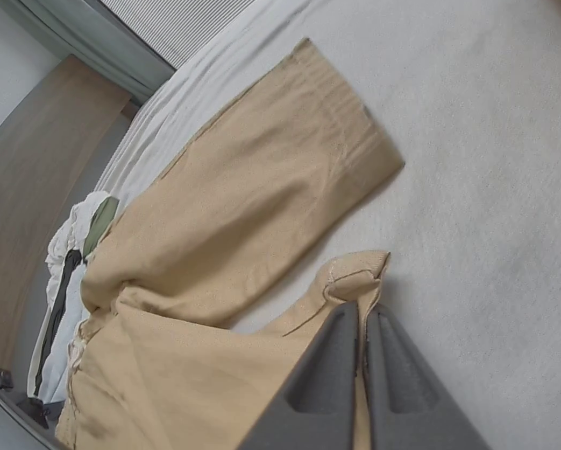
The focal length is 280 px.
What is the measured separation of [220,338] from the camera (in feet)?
0.438

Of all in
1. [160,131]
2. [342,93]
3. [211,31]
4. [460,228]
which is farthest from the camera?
[211,31]

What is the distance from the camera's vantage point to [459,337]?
0.075 metres

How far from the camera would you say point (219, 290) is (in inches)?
7.11

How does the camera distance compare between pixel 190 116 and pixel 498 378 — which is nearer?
pixel 498 378

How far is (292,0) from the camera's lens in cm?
42.6

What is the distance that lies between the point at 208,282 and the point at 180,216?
0.057 metres

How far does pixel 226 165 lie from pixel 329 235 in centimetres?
11.7

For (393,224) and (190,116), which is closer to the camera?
(393,224)

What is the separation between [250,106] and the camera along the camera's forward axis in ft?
0.900

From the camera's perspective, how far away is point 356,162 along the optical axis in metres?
0.124

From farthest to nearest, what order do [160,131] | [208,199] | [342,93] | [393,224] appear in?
[160,131], [208,199], [342,93], [393,224]

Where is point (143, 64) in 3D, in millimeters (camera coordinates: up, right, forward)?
(694, -685, 1148)

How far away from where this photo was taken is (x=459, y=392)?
0.070 meters

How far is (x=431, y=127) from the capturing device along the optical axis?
0.111 metres

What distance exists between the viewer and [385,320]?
0.255 feet

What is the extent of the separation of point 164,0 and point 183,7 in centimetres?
9.6

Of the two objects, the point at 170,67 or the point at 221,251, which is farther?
the point at 170,67

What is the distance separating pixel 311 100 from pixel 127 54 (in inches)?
52.61

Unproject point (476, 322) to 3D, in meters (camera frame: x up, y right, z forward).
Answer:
(-0.034, 0.058, 0.073)

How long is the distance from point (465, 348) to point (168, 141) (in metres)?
0.539

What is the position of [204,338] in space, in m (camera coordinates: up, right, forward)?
(-0.055, -0.038, 0.139)

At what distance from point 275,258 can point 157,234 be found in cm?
11.5
